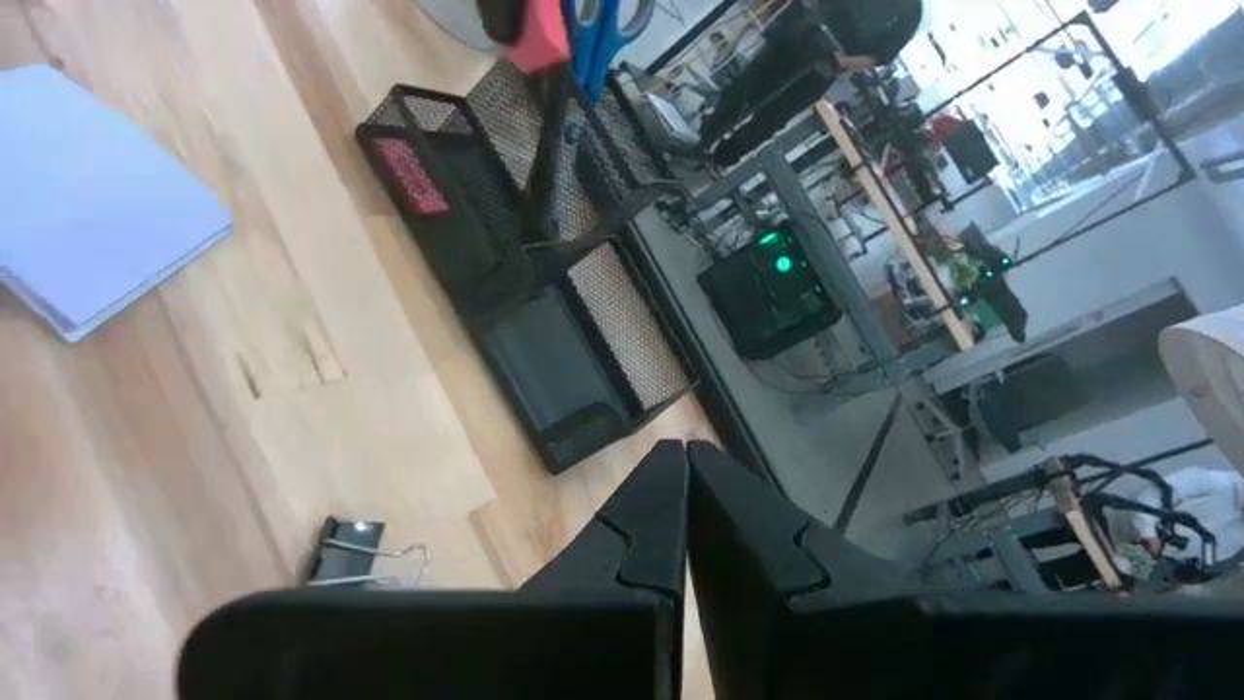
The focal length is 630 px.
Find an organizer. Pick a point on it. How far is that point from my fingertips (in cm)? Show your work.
Where the fingertips would meet: at (685, 461), depth ≈ 10.9 cm
Organizer: at (576, 343), depth ≈ 38.8 cm
Ahead = object depth - fingertip depth = 38.8 - 10.9 = 27.9 cm
Right of the fingertips ≈ -4.0 cm
Down from the fingertips ≈ -2.5 cm
Distance = sqrt(ahead^2 + right^2 + down^2) = sqrt(27.9^2 + (-4.0)^2 + (-2.5)^2) = 28.3 cm
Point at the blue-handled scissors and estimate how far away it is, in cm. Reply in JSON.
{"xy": [597, 32], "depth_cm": 33.4}
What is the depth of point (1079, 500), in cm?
281.5
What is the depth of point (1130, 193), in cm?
282.1
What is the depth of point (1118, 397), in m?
3.928
